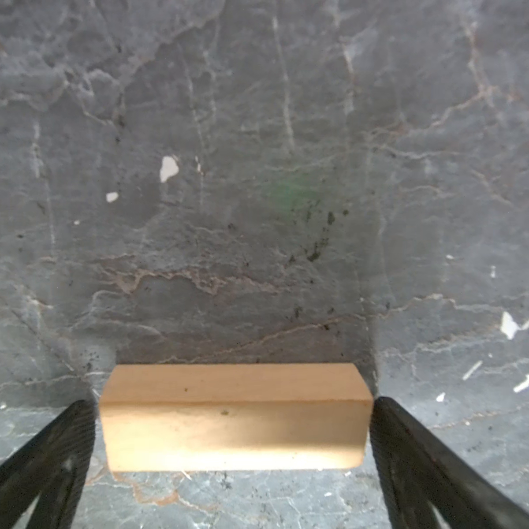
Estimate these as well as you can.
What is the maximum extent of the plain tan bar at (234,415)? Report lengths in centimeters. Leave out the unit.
7.4

